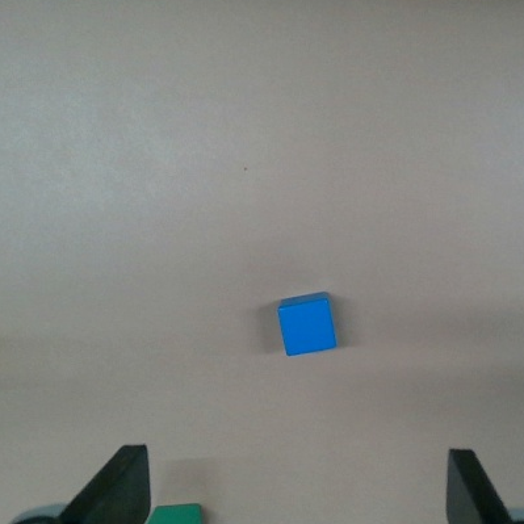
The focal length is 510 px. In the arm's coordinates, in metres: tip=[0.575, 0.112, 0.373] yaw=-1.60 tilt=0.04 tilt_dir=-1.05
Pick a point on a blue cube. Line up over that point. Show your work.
Blue cube: at (307, 325)
Going straight down, the gripper lands at: (310, 306)
Error right in the image ≈ -0.002 m
Error up in the image ≈ -0.018 m
Image right, in the arm's axes = (cos(yaw), sin(yaw)) = (cos(-1.60), sin(-1.60)) = (-0.029, -1.000)
Image up, in the arm's axes = (-sin(yaw), cos(yaw)) = (1.000, -0.029)
Move = error right * image right + error up * image up = -0.002 * (-0.029, -1.000) + (-0.018) * (1.000, -0.029) = (-0.018, 0.003) m
Goal = tip + move = (0.575, 0.112) + (-0.018, 0.003) = (0.557, 0.115) m
Distance to move = sqrt((-0.018)^2 + 0.003^2) = 0.018 m
Already lined up (within 0.02 m)? 0.018 < 0.02, so yes
